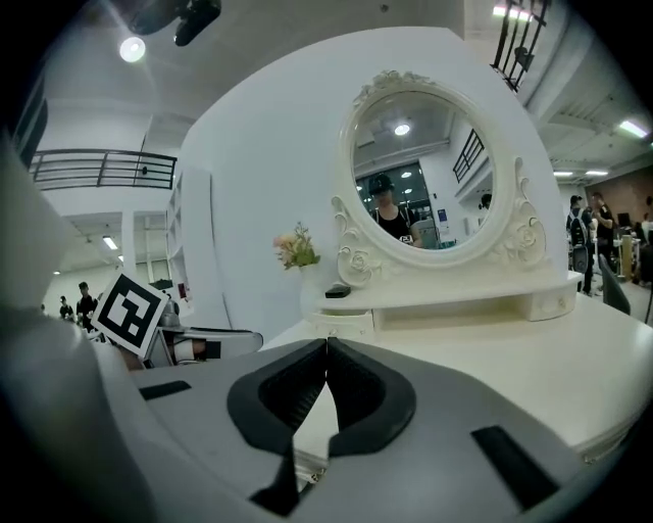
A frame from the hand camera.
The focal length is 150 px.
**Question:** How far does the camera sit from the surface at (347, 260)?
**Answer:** 0.496 m

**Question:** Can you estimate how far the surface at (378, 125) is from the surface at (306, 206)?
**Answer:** 0.402 m

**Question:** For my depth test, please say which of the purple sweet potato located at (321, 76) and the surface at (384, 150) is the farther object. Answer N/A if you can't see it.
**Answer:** N/A

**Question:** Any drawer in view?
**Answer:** yes

